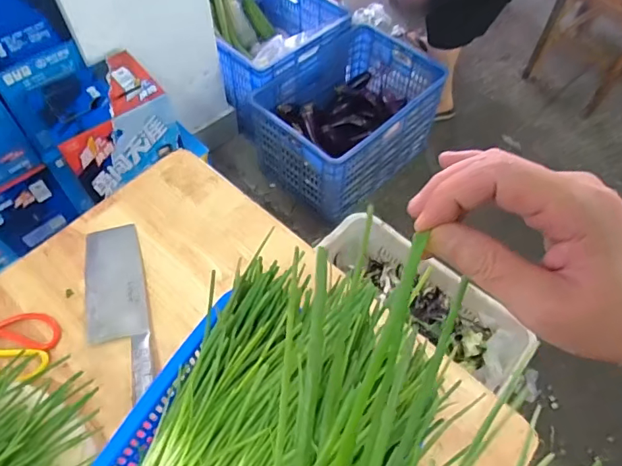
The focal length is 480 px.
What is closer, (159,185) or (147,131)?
(159,185)

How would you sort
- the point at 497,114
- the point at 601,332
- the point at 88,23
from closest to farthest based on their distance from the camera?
the point at 601,332
the point at 88,23
the point at 497,114

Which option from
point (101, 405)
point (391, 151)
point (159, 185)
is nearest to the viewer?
point (101, 405)

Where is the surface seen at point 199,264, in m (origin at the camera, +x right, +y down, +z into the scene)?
(-0.184, 0.052, 0.793)

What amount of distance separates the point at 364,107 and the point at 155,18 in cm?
91.5

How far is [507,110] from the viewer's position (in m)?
2.08

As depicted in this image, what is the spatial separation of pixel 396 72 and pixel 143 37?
91.6cm

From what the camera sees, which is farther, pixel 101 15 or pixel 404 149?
pixel 404 149

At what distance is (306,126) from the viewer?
5.540ft

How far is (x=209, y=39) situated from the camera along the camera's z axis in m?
1.57

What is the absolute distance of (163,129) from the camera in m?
1.31

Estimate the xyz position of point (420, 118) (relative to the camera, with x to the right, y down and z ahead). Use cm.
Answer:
(38.0, -39.9, 167.1)

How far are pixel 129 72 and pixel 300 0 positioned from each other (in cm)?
91.9

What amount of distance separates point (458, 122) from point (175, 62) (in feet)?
4.36

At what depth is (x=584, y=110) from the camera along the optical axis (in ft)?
6.69

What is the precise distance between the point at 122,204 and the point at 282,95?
0.97 m

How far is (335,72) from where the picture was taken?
1809mm

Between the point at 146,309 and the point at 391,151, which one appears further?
the point at 391,151

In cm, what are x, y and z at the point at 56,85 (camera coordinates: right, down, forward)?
(-66.3, -38.4, 124.9)

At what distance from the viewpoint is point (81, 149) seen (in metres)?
1.17

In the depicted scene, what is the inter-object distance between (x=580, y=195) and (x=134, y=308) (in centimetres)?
67.5

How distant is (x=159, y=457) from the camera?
535 millimetres

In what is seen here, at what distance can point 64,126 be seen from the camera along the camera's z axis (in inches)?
45.83
